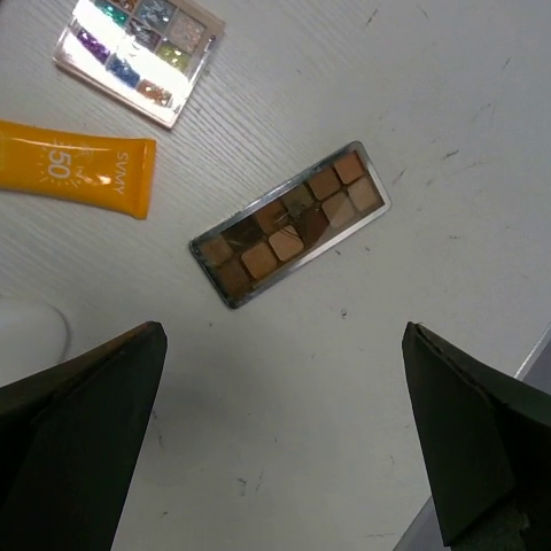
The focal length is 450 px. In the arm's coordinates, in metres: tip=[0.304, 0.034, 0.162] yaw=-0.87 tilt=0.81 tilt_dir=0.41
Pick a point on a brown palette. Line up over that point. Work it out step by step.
Brown palette: at (313, 211)
Where the gripper would land: (226, 281)
Offset right in the picture: about 0.057 m
Offset up in the picture: about 0.045 m
Picture right, in the arm's axes = (cos(yaw), sin(yaw)) = (cos(-0.87), sin(-0.87)) = (0.645, -0.764)
Picture up, in the arm's axes = (-sin(yaw), cos(yaw)) = (0.764, 0.645)
Move = offset right * picture right + offset up * picture up = 0.057 * (0.645, -0.764) + 0.045 * (0.764, 0.645) = (0.071, -0.015) m
New position = tip + move = (0.304, 0.034) + (0.071, -0.015) = (0.375, 0.019) m
Length of the move = sqrt(0.071^2 + (-0.015)^2) = 0.073 m
Lined up before the move (within 0.02 m)? 0.073 >= 0.02, so no
